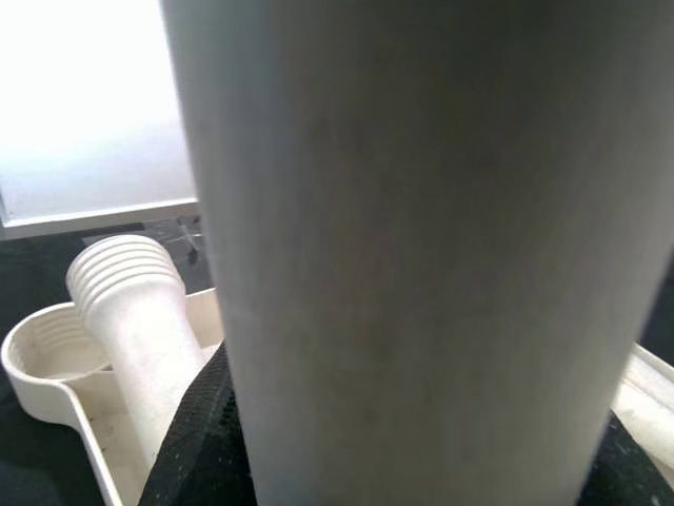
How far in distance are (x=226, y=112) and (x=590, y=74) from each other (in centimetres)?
3.8

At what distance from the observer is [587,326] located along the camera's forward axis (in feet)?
0.174

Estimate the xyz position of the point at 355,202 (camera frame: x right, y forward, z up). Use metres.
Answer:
(0.002, 0.047, 0.005)

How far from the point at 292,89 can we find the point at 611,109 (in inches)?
1.24

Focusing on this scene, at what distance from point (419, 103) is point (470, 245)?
1.6 centimetres

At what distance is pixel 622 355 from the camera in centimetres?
6.0

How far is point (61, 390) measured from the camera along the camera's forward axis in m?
0.219

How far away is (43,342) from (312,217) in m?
0.264

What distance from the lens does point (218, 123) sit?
51 millimetres

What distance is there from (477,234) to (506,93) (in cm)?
1.4

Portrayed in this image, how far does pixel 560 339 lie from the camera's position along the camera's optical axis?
0.172 ft

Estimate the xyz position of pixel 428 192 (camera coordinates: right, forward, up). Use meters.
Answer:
(0.010, 0.045, 0.006)

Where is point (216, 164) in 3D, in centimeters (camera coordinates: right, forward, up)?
(-1.5, 5.4, 1.1)

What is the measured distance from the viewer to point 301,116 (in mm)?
46

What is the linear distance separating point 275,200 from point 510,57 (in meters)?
0.028

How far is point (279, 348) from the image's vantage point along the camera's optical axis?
5.8 centimetres

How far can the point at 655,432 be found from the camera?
251 mm

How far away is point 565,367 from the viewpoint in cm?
5.5
